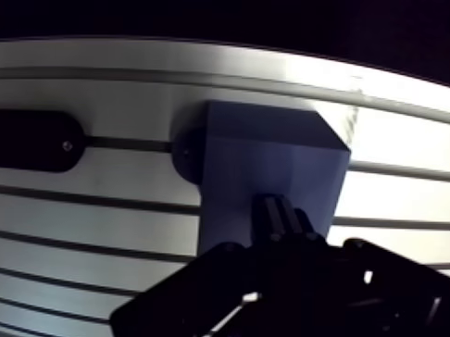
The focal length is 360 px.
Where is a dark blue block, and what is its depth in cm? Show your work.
Position in the image: (277, 154)
Edges: (203, 176), (340, 188)
Size in the image = sqrt((340 - 203)^2 + (188 - 176)^2) = 138 px
Physical size: about 7.2 cm
Distance = focal length * physical size / size in the image = 360 * 7.2 / 138 = 18.8 cm
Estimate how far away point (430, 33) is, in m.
0.208
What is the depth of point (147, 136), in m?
0.244
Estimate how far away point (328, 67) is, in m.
0.219
